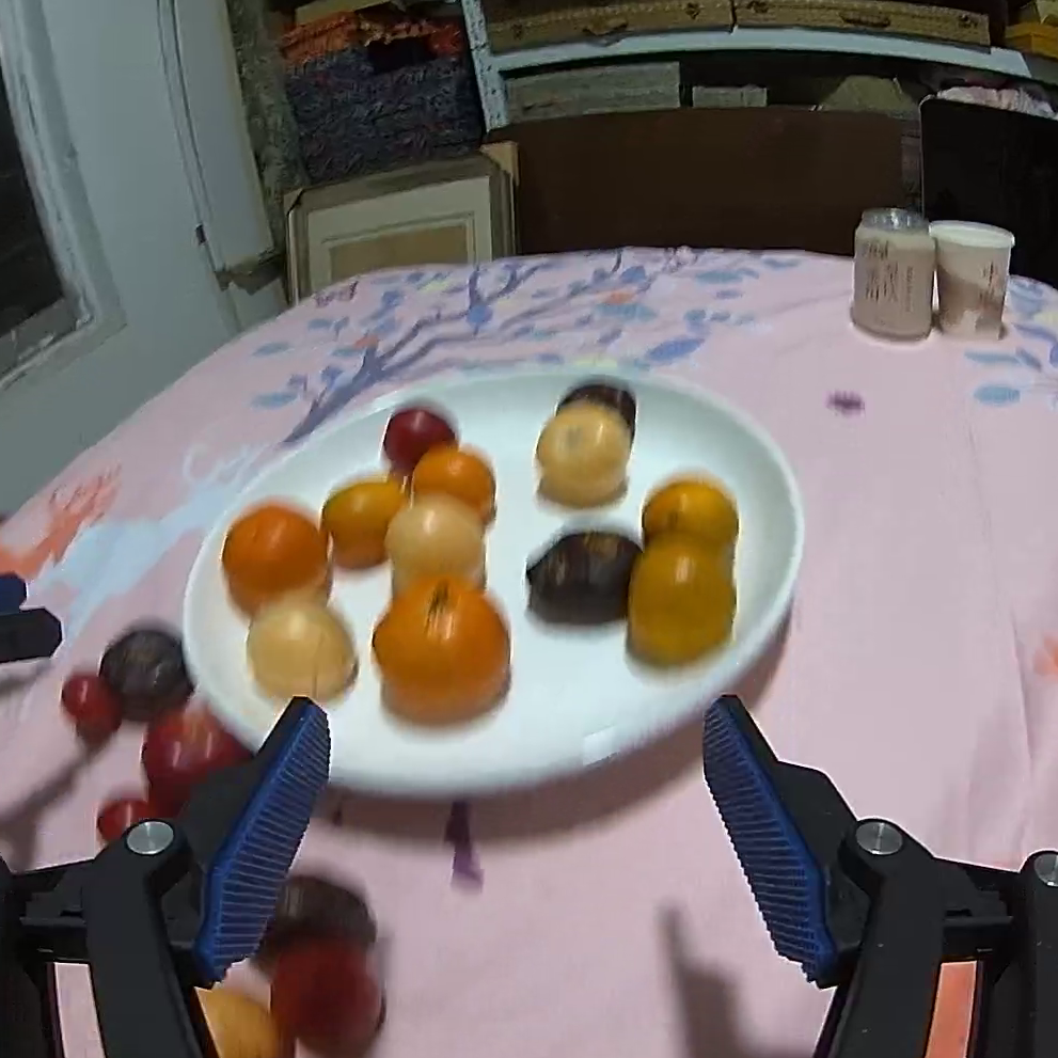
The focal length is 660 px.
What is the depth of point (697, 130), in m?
1.110
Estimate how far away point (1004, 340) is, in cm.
39.4
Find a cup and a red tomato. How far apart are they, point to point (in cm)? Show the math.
Cup: at (974, 255), depth ≈ 36.2 cm
Red tomato: at (416, 429), depth ≈ 31.6 cm
Difference across the image ≈ 41.0 cm
Depth difference = 36.2 − 31.6 = 4.6 cm
Total distance = √(difference across the image² + depth difference²) = √(41.0² + 4.6²) = 41.3 cm
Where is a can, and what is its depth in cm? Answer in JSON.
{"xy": [890, 246], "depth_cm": 38.2}
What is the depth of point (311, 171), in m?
1.565
